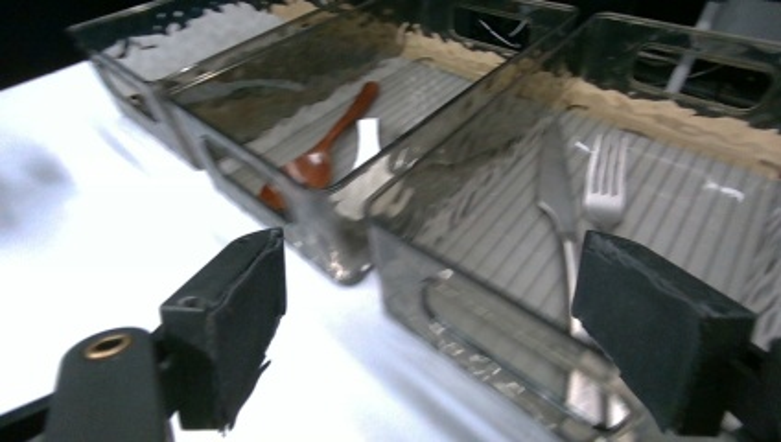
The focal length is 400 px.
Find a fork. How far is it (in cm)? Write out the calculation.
Position in the image: (606, 175)
Edges: (586, 180), (625, 181)
Size in pixels = √((625 − 586)² + (181 − 180)²) = 39 px
Physical size ≈ 2.5 cm
Depth = focal length × physical size ÷ size in pixels = 400 × 2.5 ÷ 39 = 25.6 cm
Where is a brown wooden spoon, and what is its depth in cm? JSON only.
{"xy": [310, 170], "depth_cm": 27.9}
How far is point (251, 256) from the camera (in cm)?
8.0
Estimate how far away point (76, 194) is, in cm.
31.2
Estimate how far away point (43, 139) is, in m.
0.37
